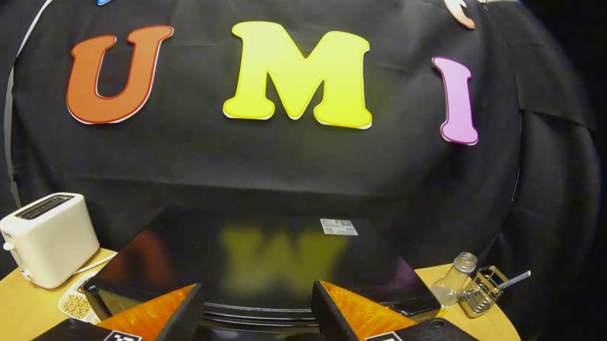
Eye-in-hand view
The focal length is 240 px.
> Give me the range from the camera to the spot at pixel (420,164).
53.2 cm
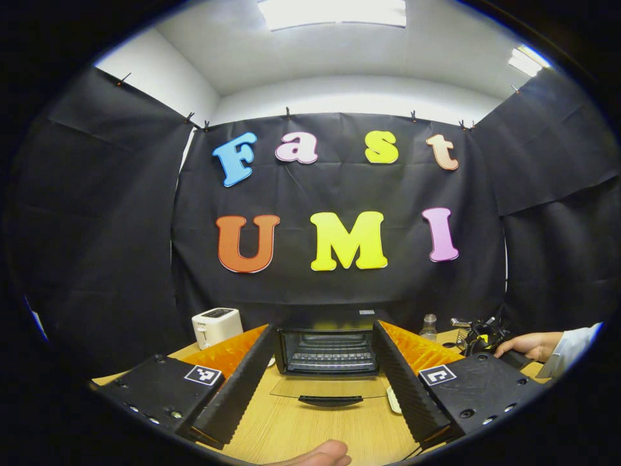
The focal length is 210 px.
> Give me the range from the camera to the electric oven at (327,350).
55.4 cm
